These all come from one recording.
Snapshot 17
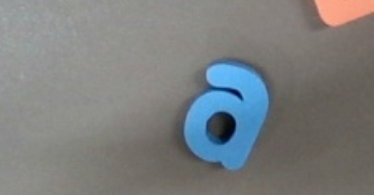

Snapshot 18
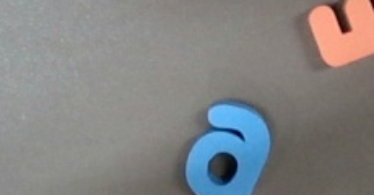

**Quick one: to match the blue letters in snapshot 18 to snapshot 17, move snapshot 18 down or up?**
up

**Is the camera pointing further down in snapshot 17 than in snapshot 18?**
yes

